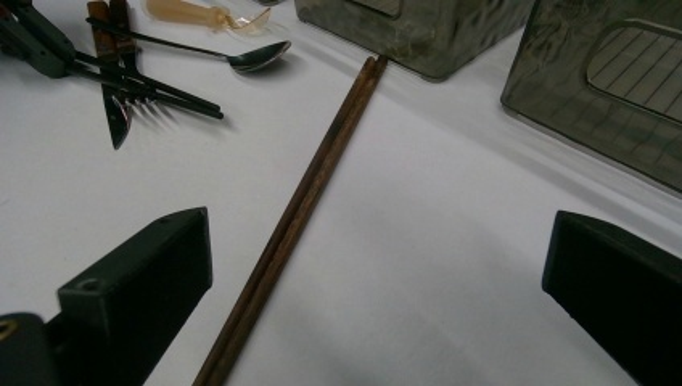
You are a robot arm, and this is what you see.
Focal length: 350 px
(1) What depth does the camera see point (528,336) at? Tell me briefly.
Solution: Approximately 0.126 m.
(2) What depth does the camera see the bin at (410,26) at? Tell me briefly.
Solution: Approximately 0.211 m.
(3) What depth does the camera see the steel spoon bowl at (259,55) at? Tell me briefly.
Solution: Approximately 0.241 m.
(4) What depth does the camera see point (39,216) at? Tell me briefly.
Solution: Approximately 0.178 m.
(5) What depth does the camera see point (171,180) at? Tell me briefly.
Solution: Approximately 0.187 m.
